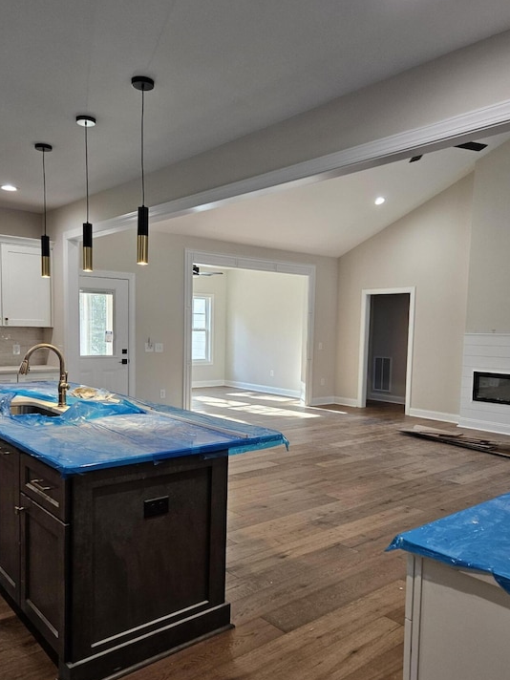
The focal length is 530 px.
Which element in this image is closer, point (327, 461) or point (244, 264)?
point (327, 461)

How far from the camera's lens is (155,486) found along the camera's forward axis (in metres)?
2.08

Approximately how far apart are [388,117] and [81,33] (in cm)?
160

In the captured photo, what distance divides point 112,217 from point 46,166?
0.78m

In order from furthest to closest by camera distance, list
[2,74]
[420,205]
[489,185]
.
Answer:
[420,205] → [489,185] → [2,74]

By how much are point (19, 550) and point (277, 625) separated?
1.21m

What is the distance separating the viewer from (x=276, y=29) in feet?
8.17

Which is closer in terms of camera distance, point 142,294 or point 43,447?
point 43,447

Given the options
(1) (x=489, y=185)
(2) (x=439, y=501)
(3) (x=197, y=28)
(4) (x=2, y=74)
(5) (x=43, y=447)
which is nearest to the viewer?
(5) (x=43, y=447)

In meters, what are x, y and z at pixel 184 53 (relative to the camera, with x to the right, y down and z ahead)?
(-0.35, -1.42, 2.72)

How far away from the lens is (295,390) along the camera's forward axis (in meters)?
10.7

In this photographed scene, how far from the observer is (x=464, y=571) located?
1.20 meters

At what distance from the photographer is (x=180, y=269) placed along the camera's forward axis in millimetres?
8043

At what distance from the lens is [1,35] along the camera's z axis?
254 cm

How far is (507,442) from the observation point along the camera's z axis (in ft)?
21.7

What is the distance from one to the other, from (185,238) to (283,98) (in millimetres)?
5005

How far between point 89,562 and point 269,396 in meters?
8.74

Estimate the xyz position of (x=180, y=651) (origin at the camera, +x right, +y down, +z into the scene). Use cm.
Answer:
(-31, 130, 216)

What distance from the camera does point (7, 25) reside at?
8.05ft

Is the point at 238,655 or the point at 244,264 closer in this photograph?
the point at 238,655

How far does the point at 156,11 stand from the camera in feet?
7.70

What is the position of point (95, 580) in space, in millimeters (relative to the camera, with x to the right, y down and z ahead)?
(-600, 902, 1939)

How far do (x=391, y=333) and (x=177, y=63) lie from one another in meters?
8.33
